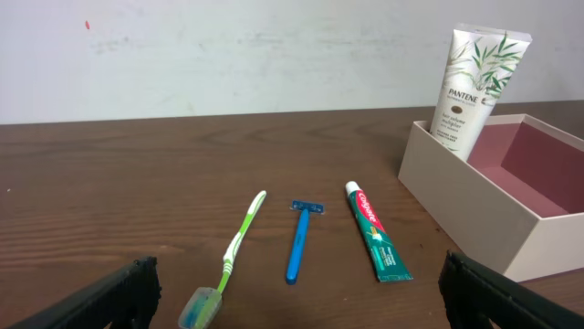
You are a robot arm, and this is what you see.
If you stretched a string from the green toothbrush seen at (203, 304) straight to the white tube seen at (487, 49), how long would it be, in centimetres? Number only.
35.8
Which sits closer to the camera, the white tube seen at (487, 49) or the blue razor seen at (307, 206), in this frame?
white tube
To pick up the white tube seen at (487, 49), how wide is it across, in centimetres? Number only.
6.1
